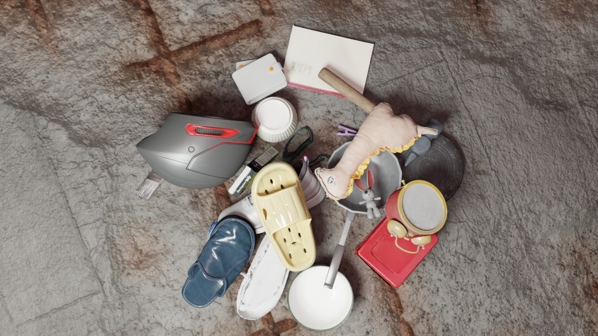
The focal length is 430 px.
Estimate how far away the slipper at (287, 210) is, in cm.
92.4
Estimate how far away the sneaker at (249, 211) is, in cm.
98.5
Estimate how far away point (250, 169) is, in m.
0.963
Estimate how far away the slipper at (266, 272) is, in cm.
101.2
